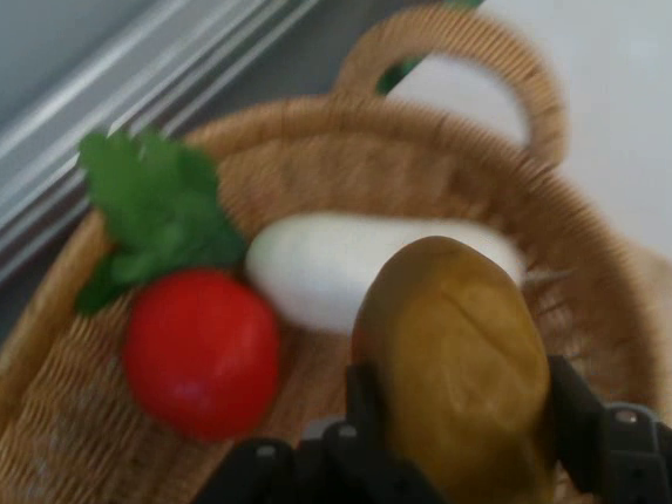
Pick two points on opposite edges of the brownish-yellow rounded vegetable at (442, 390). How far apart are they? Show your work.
True span ≈ 4.2 cm
Opposite edges: (382, 418), (544, 345)
Span in the image = √((544 - 382)² + (418 - 345)²) = 178 px
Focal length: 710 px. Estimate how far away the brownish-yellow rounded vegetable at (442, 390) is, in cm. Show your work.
Depth = focal length × true span / span in the image = 710 × 4.2 / 178 = 16.8 cm
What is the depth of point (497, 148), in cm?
32.9
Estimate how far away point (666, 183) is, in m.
0.374
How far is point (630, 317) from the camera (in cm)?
30.0
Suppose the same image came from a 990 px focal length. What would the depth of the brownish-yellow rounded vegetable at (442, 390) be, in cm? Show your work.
Depth = focal length × true span / span in the image = 990 × 4.2 / 178 = 23.4 cm
